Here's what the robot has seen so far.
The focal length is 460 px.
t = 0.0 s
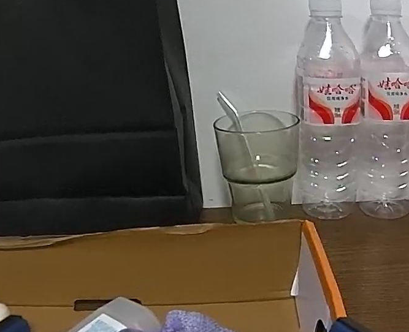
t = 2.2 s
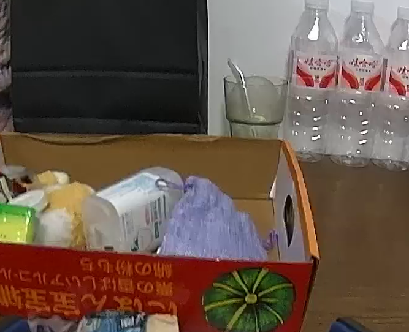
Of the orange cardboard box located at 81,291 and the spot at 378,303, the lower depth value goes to the orange cardboard box located at 81,291.
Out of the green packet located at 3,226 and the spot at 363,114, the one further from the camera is the spot at 363,114.
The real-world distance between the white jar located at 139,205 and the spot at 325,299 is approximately 16.3 centimetres.
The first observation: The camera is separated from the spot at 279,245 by 32.6 centimetres.
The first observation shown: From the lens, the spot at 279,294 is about 34.1 centimetres away.
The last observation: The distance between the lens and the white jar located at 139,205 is 35.4 centimetres.
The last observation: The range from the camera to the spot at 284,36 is 60.6 centimetres.
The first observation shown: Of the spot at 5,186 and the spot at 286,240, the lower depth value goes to the spot at 286,240.
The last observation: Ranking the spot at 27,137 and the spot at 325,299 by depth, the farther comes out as the spot at 27,137.
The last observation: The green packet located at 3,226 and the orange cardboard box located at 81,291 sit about 8.0 centimetres from each other.
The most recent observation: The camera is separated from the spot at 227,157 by 47.5 centimetres.
